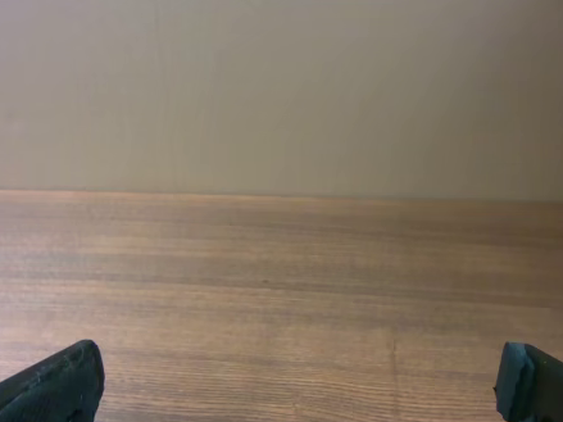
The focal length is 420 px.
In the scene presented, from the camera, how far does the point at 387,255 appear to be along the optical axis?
1.562 feet

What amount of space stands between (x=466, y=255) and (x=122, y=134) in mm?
502

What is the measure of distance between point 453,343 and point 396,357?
0.178 ft

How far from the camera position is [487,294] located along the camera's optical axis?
1.334ft

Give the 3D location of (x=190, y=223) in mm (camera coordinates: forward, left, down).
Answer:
(561, 120, 17)

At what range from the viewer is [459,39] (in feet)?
1.702

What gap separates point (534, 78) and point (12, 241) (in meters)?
0.700

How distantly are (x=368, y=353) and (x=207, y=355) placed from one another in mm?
134

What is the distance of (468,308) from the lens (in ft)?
1.278

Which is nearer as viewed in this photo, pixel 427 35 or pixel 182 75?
pixel 427 35

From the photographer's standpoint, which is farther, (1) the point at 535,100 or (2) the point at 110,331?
(1) the point at 535,100

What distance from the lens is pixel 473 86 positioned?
21.38 inches

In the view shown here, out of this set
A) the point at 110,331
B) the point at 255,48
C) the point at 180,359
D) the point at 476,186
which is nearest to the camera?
the point at 180,359

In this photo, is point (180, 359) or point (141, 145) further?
point (141, 145)

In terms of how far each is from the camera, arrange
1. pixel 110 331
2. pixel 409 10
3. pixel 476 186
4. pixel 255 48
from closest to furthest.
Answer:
pixel 110 331 < pixel 409 10 < pixel 255 48 < pixel 476 186

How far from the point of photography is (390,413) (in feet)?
0.955

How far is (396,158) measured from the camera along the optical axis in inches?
23.55

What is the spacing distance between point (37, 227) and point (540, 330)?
1.942ft

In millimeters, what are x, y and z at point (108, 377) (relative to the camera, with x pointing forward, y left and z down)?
(331, 134, 130)

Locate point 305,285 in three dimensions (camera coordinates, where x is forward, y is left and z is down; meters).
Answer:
(0.432, -0.026, 0.077)

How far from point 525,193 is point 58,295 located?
622mm

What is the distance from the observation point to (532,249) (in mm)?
479

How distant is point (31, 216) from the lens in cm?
59.2
